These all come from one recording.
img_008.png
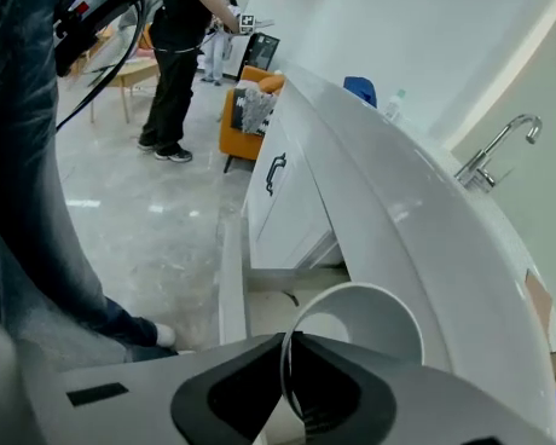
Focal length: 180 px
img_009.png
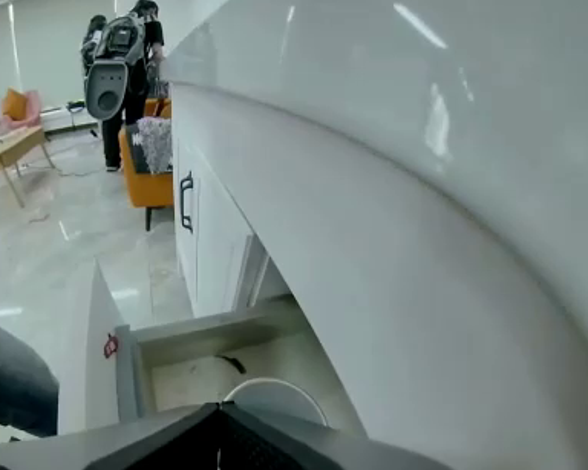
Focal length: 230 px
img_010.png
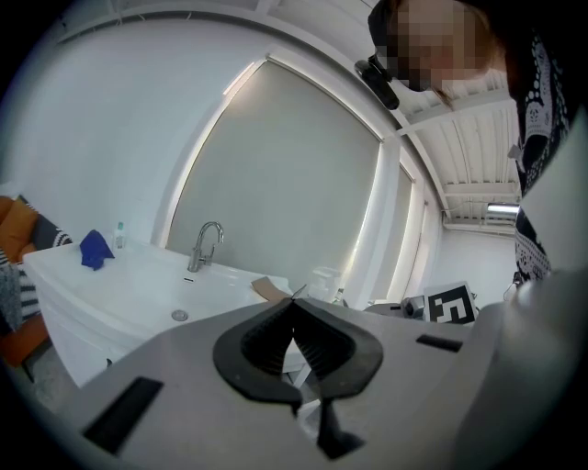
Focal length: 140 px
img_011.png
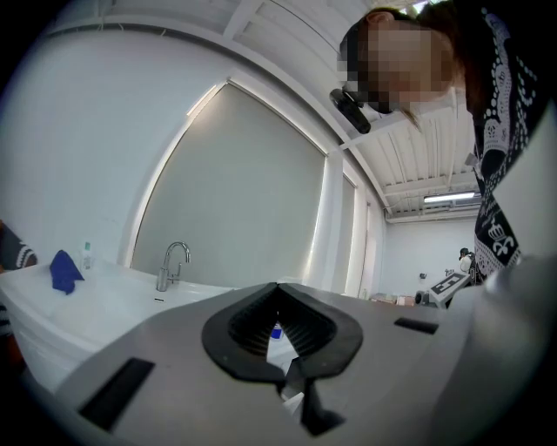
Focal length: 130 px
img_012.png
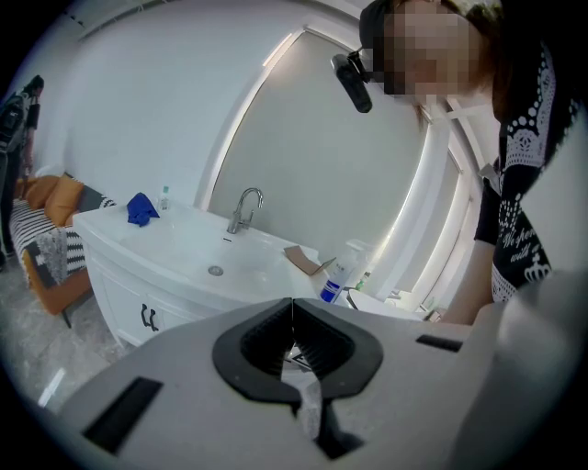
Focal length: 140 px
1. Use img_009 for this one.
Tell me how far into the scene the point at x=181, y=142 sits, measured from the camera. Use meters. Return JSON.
{"estimate_m": 0.500}
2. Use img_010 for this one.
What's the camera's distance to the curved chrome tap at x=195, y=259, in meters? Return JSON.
{"estimate_m": 0.550}
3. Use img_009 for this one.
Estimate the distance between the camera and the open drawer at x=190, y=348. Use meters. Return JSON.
{"estimate_m": 0.190}
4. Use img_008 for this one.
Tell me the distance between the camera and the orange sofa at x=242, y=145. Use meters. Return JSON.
{"estimate_m": 1.144}
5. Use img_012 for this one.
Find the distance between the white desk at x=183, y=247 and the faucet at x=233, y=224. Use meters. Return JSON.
{"estimate_m": 0.258}
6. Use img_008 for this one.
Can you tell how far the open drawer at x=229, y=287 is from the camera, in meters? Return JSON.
{"estimate_m": 0.160}
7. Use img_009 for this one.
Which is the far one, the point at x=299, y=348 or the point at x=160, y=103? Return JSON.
{"estimate": "point at x=160, y=103"}
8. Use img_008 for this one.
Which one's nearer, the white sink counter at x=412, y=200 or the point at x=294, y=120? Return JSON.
{"estimate": "white sink counter at x=412, y=200"}
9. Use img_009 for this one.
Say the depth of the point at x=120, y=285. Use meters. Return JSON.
{"estimate_m": 0.781}
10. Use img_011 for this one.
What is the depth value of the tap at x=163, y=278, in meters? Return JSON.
{"estimate_m": 0.455}
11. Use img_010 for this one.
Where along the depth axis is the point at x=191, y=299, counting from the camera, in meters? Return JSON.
{"estimate_m": 0.480}
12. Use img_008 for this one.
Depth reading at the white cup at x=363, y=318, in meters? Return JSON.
{"estimate_m": 0.113}
